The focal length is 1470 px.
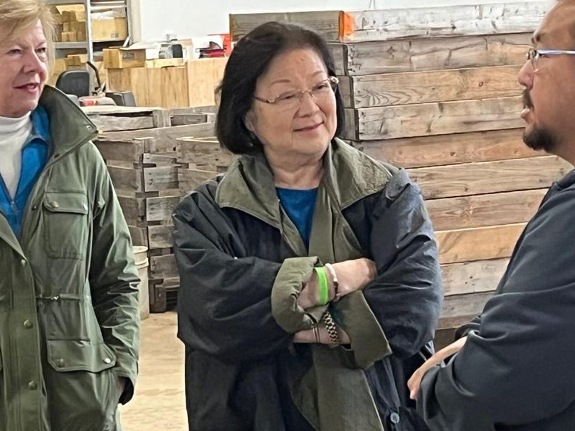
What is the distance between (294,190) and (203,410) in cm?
47

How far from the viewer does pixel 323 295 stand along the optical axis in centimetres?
274

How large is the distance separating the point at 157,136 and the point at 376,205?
262 inches

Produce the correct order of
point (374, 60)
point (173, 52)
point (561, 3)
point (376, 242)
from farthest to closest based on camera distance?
point (173, 52)
point (374, 60)
point (376, 242)
point (561, 3)

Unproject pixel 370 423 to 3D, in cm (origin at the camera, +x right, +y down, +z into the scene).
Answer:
(16, 39, 275)

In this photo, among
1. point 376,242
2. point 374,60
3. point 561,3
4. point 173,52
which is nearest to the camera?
point 561,3

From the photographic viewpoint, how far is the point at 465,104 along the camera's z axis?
25.9 ft

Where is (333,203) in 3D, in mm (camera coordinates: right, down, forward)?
(90, -24, 2880)

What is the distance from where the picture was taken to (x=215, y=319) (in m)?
2.77

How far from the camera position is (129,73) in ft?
48.4

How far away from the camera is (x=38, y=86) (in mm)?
3193

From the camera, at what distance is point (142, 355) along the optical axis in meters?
8.31

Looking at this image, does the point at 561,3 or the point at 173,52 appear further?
the point at 173,52

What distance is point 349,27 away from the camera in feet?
24.9

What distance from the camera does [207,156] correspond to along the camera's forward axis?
8704mm

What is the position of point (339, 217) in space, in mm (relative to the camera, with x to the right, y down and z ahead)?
(101, 5, 2872)

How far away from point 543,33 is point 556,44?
1.4 inches

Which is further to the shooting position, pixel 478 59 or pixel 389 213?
pixel 478 59

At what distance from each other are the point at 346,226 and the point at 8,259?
745mm

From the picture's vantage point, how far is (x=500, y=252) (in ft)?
26.2

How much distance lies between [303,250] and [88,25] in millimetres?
13327

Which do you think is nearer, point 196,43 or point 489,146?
point 489,146

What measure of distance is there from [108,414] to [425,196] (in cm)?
480
